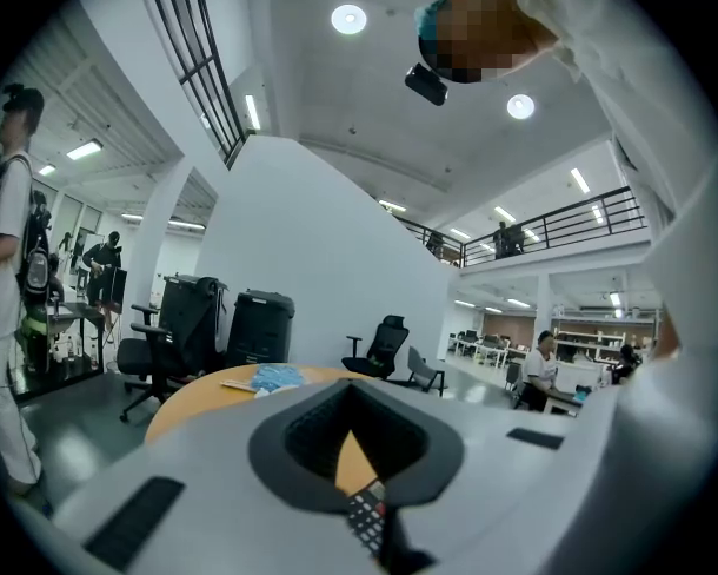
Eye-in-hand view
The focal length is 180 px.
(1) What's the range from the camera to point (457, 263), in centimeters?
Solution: 519.0 centimeters
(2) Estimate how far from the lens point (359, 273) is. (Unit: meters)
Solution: 2.434 meters
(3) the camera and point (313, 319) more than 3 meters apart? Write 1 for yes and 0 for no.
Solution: 0
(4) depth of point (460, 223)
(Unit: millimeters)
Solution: 6773 millimeters
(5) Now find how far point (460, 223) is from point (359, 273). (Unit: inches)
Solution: 261.1 inches
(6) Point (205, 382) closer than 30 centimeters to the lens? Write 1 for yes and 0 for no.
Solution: 0
